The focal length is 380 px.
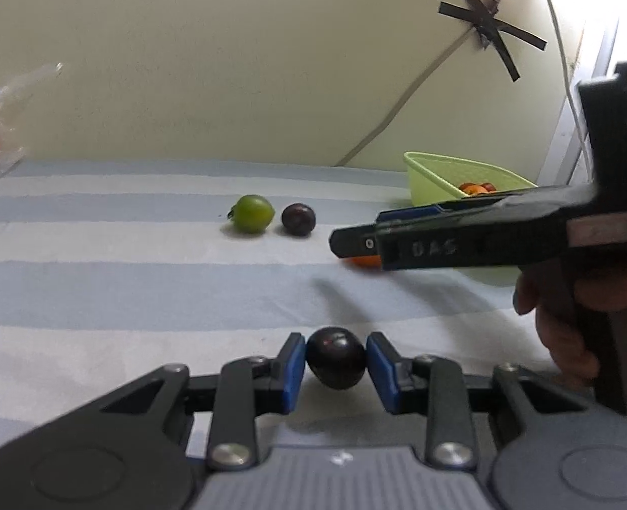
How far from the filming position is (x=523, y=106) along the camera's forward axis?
1.762ft

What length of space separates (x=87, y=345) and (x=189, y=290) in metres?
0.071

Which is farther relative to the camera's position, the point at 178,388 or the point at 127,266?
the point at 127,266

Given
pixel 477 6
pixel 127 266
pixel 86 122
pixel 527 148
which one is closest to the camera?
pixel 127 266

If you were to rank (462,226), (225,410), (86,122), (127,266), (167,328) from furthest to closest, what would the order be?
(86,122), (127,266), (167,328), (462,226), (225,410)

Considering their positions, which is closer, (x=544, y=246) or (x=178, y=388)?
(x=178, y=388)

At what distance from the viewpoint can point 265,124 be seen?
0.446m

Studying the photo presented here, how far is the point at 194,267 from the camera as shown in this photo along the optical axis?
0.235m

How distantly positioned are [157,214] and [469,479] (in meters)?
0.295

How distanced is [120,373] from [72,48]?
37.7 centimetres

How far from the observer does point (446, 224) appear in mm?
149

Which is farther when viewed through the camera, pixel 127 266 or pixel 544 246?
pixel 127 266

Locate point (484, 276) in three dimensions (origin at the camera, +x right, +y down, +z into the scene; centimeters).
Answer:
(14.0, 1.8, 28.7)

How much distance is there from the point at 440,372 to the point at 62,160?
0.463 metres

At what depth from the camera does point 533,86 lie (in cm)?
51.9

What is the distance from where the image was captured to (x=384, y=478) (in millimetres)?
52

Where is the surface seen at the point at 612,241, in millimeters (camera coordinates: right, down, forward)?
(111, -5, 108)

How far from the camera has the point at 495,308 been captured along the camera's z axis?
9.90 inches

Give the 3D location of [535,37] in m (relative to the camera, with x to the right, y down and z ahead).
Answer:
(0.358, -0.361, 0.463)

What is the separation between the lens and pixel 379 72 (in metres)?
0.447

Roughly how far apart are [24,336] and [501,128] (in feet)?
2.184

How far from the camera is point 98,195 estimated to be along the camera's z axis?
0.305 meters

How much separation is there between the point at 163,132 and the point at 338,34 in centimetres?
24.3
